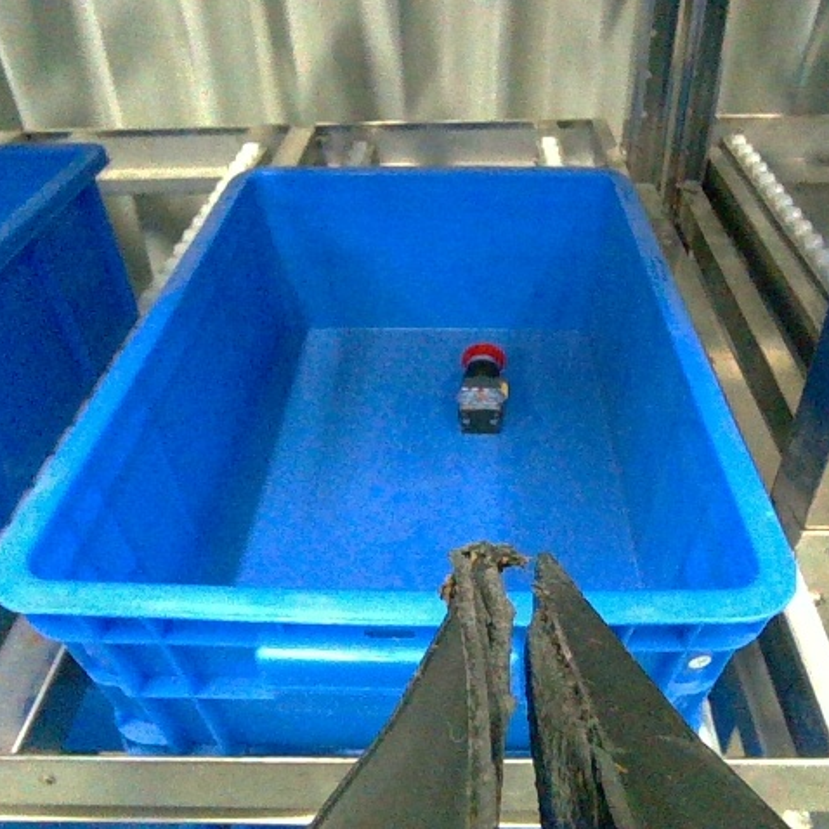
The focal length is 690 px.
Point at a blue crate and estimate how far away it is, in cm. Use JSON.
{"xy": [231, 541], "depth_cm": 50.0}
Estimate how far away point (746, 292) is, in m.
0.793
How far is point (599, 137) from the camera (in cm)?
105.3
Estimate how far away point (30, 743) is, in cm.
37.7
